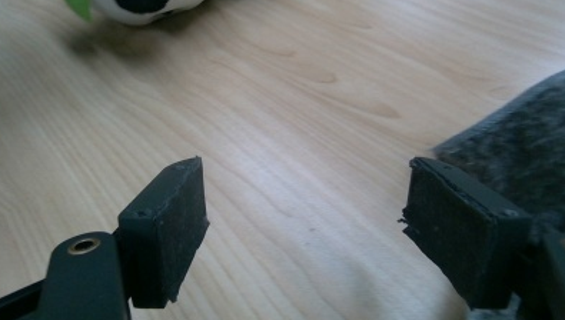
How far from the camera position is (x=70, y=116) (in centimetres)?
22.4

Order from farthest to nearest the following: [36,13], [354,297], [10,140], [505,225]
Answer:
[36,13] > [10,140] > [354,297] > [505,225]

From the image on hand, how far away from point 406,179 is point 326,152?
0.05 metres

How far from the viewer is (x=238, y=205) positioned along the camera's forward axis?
17.3 centimetres

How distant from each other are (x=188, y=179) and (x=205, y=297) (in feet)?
0.29

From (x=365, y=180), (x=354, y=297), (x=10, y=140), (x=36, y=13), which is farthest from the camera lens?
(x=36, y=13)

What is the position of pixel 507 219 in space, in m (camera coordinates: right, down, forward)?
(0.046, 0.012, 0.064)

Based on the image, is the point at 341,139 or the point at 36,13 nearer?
the point at 341,139

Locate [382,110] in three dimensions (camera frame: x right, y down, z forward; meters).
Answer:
(0.064, -0.032, 0.199)

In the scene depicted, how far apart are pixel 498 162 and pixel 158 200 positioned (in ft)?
0.45

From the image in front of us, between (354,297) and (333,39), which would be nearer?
(354,297)

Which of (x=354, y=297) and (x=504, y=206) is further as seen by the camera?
(x=354, y=297)

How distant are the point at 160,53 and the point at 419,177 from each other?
0.23 metres

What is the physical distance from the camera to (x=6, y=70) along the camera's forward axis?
26.1 centimetres

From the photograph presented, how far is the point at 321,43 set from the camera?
0.24 meters

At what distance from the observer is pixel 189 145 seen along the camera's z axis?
0.654 feet

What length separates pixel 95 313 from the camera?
49 mm

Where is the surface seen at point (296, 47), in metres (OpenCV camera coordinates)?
(0.011, -0.087, 0.240)

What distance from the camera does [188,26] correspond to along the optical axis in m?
0.27

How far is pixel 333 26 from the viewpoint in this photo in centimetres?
25.0

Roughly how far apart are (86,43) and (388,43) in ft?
0.84

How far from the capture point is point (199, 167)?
0.10 m

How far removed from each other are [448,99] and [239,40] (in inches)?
6.37
